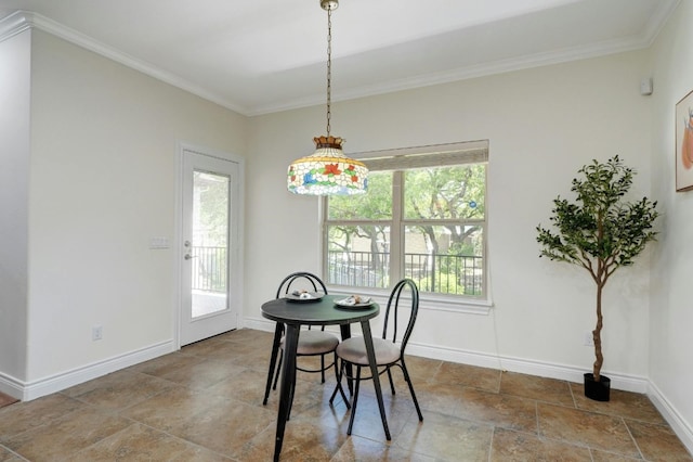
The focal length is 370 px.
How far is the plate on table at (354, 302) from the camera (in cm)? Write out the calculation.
Endpoints: (335, 302), (374, 302)
True span ≈ 25.6 cm
Span in pixels = 374 − 335 = 39 px
Depth = focal length × true span ÷ span in pixels = 370 × 25.6 ÷ 39 = 242.9 cm
